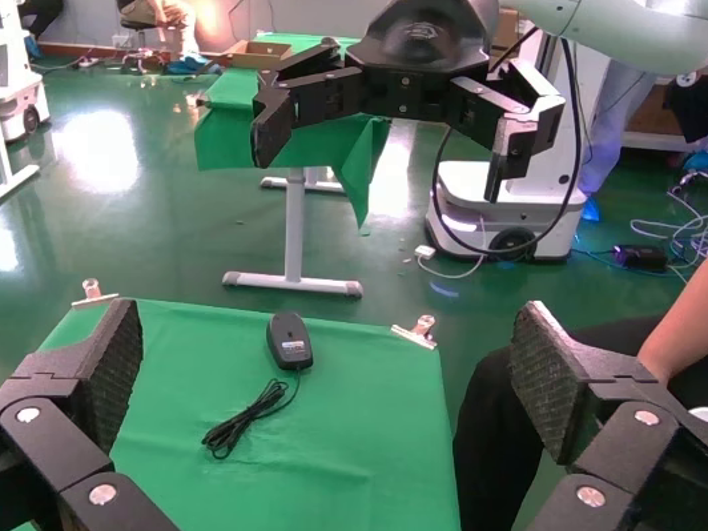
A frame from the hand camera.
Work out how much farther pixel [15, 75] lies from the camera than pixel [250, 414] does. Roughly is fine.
8 feet
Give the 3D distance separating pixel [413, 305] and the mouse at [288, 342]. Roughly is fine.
4 feet
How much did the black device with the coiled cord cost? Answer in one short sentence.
I can't tell its price from the photo.
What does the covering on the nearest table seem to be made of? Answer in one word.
Fabric
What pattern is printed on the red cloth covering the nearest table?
The cloth is plain green, not red.
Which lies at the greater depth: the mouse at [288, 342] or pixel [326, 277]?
pixel [326, 277]
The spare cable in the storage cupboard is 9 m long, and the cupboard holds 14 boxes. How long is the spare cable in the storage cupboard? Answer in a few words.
9 m long
